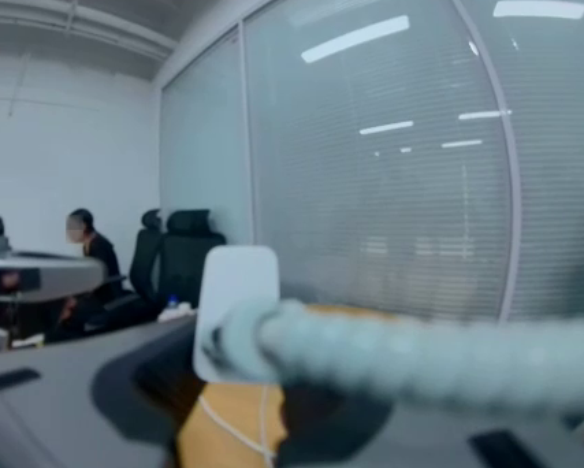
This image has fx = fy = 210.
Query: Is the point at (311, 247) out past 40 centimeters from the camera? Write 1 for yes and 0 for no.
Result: 1
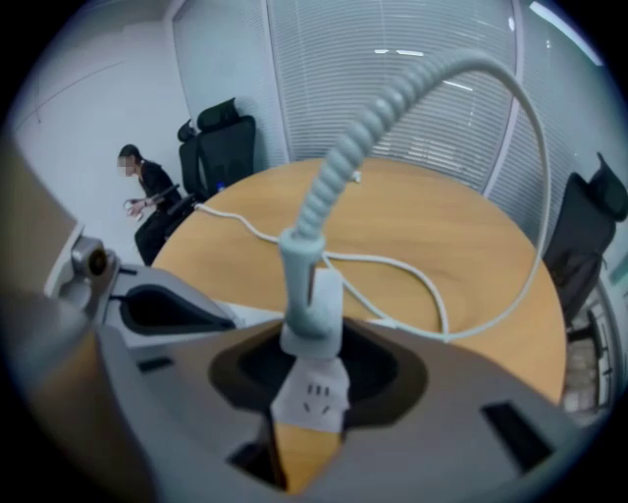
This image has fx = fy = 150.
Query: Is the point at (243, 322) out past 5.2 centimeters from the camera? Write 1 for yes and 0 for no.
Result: 1
